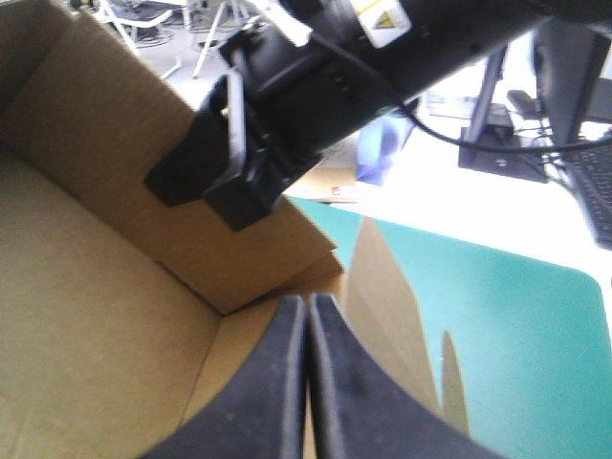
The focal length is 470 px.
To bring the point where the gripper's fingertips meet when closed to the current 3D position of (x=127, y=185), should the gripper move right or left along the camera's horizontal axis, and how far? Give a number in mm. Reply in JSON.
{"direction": "left", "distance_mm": 110}

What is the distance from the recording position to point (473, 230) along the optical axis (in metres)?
0.969

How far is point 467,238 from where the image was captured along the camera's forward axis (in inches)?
37.20

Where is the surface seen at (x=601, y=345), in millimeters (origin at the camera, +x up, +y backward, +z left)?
(-175, -598, -375)

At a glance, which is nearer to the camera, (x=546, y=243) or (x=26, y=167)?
(x=26, y=167)

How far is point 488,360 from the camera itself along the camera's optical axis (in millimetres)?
574

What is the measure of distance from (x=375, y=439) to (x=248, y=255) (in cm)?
25.7

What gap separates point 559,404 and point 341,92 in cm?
48.4

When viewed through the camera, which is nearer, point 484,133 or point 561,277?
point 561,277

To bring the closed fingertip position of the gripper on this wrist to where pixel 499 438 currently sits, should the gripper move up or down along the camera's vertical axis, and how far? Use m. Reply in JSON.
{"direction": "down", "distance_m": 0.210}

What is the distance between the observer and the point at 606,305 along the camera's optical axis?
0.667 metres

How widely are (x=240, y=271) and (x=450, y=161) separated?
99.2cm

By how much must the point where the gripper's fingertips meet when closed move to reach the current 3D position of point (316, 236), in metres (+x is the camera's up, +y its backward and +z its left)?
(0.012, -0.173, -0.007)

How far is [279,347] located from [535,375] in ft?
1.878

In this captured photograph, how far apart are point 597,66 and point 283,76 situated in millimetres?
775

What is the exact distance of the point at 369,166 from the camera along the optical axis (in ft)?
3.874

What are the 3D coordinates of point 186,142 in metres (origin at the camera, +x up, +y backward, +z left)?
(0.035, -0.257, 0.063)

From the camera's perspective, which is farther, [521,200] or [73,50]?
[521,200]

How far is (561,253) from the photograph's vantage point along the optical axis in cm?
91.2

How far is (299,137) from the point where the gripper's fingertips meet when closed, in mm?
151

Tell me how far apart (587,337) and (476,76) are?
35.76 inches

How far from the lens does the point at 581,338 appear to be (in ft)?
1.988

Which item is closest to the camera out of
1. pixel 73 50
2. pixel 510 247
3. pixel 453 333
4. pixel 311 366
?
pixel 311 366

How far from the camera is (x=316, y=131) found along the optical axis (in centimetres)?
25.1

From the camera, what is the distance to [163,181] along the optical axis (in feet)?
0.917

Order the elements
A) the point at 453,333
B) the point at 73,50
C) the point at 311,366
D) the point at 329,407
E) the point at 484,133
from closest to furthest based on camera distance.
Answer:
the point at 329,407, the point at 311,366, the point at 73,50, the point at 453,333, the point at 484,133

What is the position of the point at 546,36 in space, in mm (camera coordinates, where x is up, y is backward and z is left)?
(384, -1083, -553)
